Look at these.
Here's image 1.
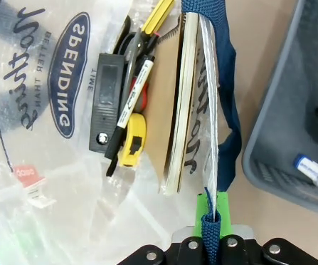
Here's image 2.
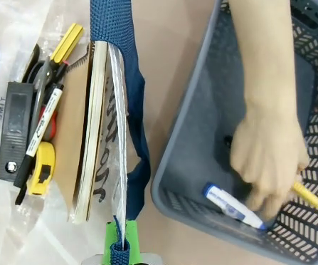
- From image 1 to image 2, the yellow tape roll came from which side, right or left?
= right
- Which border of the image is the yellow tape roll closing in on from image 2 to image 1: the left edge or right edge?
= right edge
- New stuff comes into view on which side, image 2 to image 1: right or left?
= left
